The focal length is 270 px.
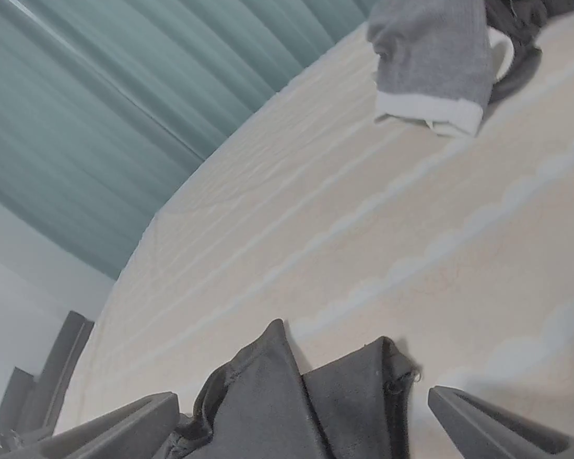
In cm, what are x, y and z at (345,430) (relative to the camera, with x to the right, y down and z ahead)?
(3.0, 10.1, 11.3)

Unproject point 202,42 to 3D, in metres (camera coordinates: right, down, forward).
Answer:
(-0.425, -0.948, 1.199)

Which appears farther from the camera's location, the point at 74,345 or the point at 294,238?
the point at 74,345

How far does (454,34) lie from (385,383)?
27.1 cm

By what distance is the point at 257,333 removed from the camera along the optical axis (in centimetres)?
22.1

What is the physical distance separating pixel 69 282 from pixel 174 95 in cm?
184.0

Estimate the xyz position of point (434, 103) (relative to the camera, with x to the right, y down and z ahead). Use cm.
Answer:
(12.7, -11.3, 20.9)

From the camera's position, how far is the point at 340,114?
0.40 metres

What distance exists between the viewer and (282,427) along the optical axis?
0.457ft

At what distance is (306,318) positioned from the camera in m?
0.19

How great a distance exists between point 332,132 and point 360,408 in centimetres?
34.9

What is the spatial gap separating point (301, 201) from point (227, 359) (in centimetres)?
18.7

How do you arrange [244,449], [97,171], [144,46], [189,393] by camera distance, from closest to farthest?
1. [244,449]
2. [189,393]
3. [144,46]
4. [97,171]

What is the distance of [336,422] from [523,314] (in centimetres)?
10.7

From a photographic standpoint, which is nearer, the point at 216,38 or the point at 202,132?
the point at 216,38

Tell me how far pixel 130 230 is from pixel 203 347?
2019 millimetres

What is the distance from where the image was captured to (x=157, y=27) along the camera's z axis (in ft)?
3.75

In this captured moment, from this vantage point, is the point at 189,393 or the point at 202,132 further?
the point at 202,132

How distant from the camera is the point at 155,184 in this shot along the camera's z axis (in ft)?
5.58

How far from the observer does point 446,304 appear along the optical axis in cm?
12.7

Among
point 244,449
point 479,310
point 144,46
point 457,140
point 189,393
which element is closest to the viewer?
point 479,310

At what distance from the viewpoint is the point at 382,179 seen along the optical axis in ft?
0.76

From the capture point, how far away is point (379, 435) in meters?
0.10
